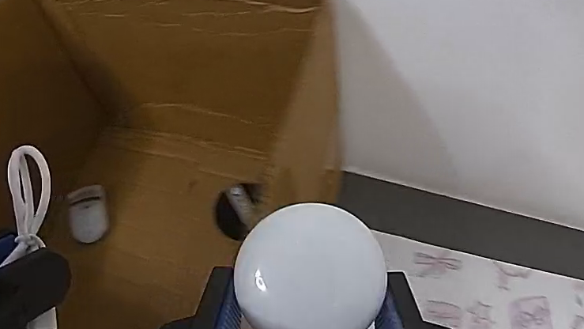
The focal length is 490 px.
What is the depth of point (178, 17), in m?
0.344
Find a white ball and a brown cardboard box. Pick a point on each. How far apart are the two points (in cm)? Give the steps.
White ball: pixel (311, 281), depth ≈ 10.2 cm
Brown cardboard box: pixel (163, 88), depth ≈ 43.8 cm
Offset across the image ≈ 16.2 cm
Depth offset = 43.8 − 10.2 = 33.6 cm
Total distance = √(offset across the image² + depth offset²) = √(16.2² + 33.6²) = 37.3 cm
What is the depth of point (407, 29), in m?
0.294
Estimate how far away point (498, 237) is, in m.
0.419
